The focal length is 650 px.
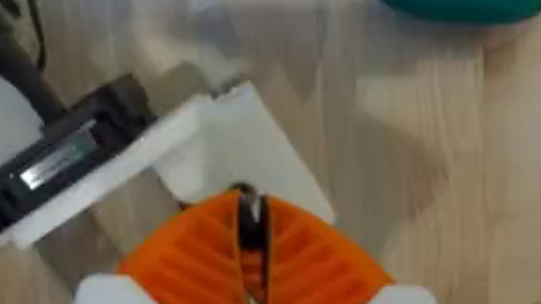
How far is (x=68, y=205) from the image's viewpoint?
0.195 metres

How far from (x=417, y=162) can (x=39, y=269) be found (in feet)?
0.797

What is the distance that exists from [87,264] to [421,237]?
0.207m

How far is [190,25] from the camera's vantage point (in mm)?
374

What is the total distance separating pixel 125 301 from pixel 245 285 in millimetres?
32

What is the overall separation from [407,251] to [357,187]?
51 millimetres

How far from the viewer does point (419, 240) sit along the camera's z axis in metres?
0.396

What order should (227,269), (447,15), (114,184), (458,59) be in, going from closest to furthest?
1. (227,269)
2. (114,184)
3. (447,15)
4. (458,59)

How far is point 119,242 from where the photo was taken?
398mm

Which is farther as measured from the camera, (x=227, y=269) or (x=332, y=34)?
(x=332, y=34)

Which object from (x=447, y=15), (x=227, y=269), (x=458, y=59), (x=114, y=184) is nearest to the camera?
(x=227, y=269)

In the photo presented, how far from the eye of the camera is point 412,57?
37.6cm

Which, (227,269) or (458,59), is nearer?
(227,269)

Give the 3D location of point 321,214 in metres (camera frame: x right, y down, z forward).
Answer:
(0.017, 0.021, 0.221)

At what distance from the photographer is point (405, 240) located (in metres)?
0.396

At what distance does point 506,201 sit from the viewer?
39.1 centimetres

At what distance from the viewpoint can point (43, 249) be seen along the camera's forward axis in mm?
400

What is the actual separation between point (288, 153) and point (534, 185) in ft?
0.770

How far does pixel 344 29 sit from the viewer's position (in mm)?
373

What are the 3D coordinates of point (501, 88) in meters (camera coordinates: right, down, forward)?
(0.131, -0.036, 0.378)

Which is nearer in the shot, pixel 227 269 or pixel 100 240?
pixel 227 269

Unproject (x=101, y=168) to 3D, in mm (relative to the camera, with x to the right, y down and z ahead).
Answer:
(-51, 5, 193)

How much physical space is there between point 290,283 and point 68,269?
0.900ft
